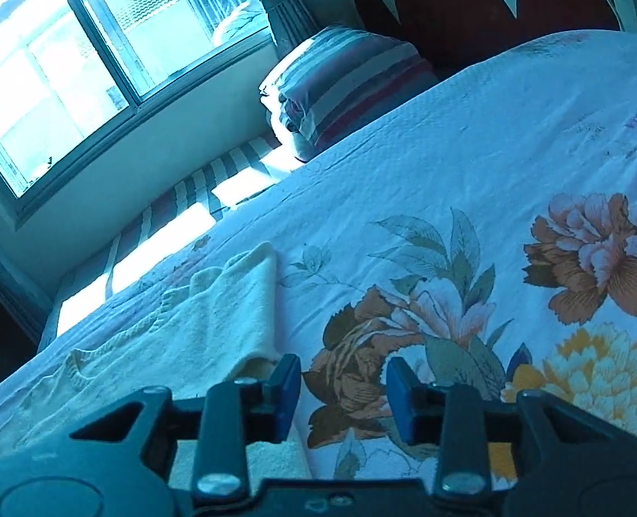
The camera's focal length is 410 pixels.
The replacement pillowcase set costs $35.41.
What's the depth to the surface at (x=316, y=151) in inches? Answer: 51.1
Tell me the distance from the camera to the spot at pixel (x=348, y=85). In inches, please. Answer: 47.0
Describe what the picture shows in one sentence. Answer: A dark two-fingered gripper is held over a bed with a floral cover and a pale garment on it, beside a sunlit window and a striped cushioned surface.
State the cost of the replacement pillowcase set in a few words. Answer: $35.41
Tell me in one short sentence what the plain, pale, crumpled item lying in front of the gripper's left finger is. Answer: It is a pale piece of clothing or cloth, probably a sweater.
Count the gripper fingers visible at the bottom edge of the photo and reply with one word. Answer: Two
